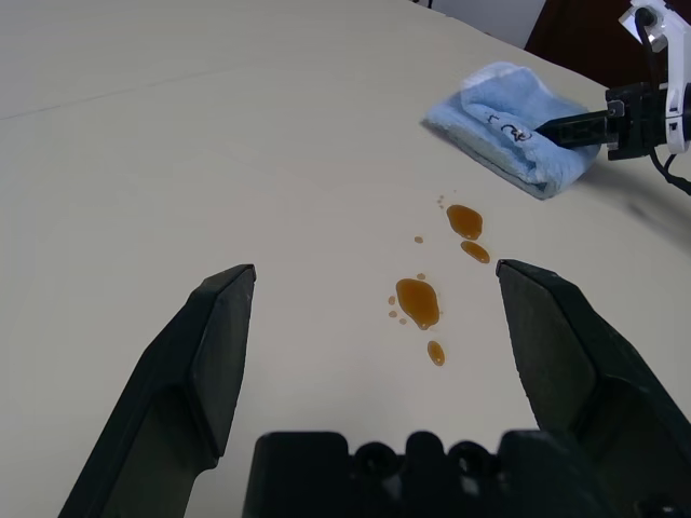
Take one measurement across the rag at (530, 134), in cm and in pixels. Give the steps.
Physical span ≈ 14.9 cm
Edges: (462, 87), (584, 171)
Span in pixels = sqrt((584 - 462)^2 + (171 - 87)^2) = 148 px
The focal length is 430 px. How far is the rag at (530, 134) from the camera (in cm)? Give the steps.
Depth = focal length * physical span / span in pixels = 430 * 14.9 / 148 = 43.3 cm
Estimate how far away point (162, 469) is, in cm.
7.6
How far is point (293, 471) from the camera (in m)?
0.061
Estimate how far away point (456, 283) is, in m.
0.311
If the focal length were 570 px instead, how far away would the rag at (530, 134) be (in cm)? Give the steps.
Depth = focal length * physical span / span in pixels = 570 * 14.9 / 148 = 57.4 cm
